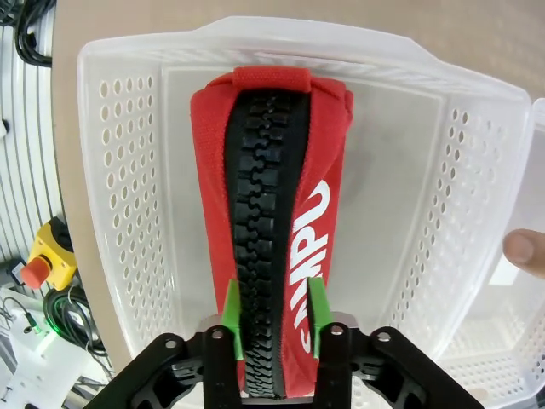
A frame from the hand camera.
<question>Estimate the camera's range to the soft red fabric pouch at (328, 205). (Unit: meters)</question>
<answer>0.179 m</answer>
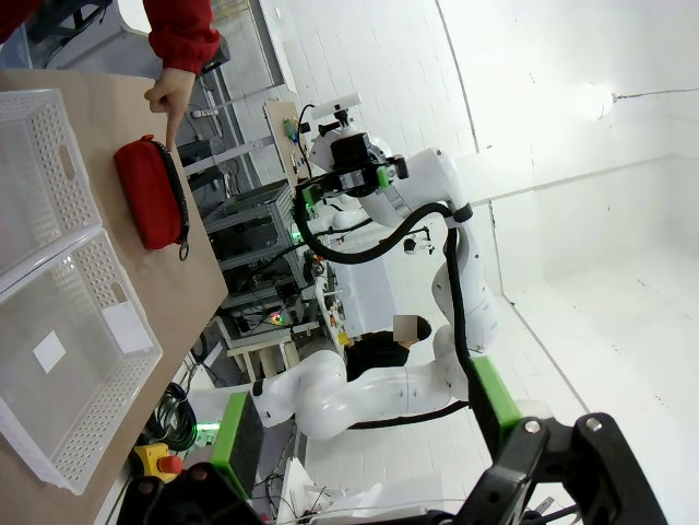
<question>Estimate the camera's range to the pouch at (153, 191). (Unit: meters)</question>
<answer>0.655 m</answer>
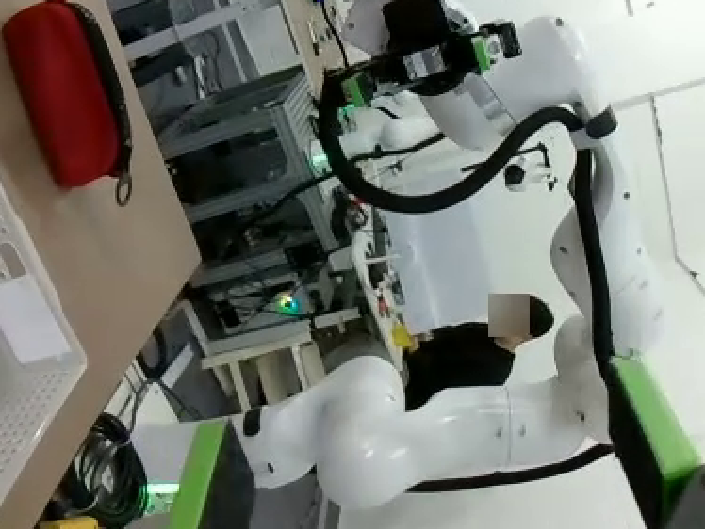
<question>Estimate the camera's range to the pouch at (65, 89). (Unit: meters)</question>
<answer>0.677 m</answer>
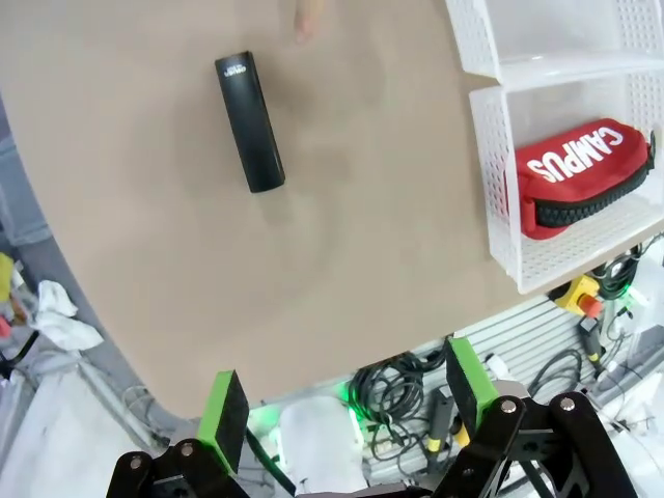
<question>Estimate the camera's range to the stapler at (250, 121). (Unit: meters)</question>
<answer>0.269 m</answer>
